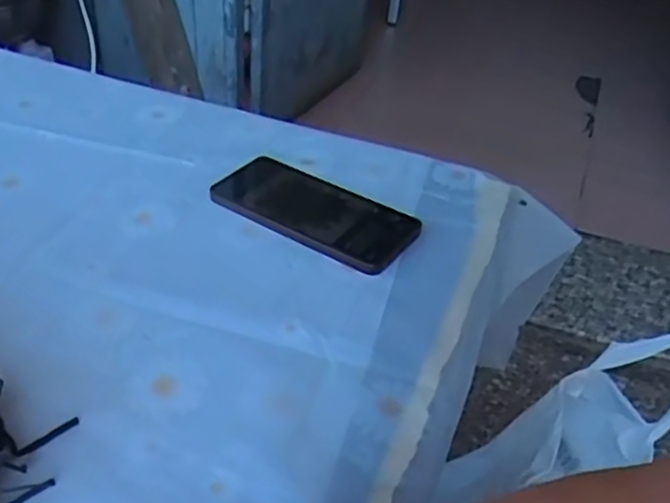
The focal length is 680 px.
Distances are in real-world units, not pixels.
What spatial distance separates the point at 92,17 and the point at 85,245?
1133 millimetres

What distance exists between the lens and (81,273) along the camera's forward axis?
0.475 meters

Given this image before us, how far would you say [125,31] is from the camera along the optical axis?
1.462 metres

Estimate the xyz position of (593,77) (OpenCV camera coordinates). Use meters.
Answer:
(0.751, -0.506, 2.062)

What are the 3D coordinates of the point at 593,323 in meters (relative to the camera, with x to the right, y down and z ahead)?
(0.434, 0.122, 1.169)

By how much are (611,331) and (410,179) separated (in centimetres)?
72.6

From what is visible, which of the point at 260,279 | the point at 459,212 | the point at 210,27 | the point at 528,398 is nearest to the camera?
the point at 260,279

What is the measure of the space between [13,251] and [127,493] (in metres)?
0.229

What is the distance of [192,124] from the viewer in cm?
65.7

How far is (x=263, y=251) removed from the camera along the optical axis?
0.513m

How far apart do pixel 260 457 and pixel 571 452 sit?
0.591 m

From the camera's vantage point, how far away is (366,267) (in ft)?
1.643

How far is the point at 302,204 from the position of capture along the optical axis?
0.569 m

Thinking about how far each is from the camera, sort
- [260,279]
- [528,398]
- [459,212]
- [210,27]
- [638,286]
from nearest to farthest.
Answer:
[260,279] < [459,212] < [528,398] < [638,286] < [210,27]

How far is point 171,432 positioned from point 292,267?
165 millimetres

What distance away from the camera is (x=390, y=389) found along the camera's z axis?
0.413 m

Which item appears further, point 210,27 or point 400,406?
point 210,27

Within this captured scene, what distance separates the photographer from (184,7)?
1.394 metres

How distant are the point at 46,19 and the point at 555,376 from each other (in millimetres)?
1222

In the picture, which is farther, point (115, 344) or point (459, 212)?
point (459, 212)

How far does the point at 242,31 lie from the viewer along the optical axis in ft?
4.699

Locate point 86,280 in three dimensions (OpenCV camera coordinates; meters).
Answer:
(-0.176, 0.020, 0.467)

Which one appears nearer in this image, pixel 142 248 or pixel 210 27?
pixel 142 248
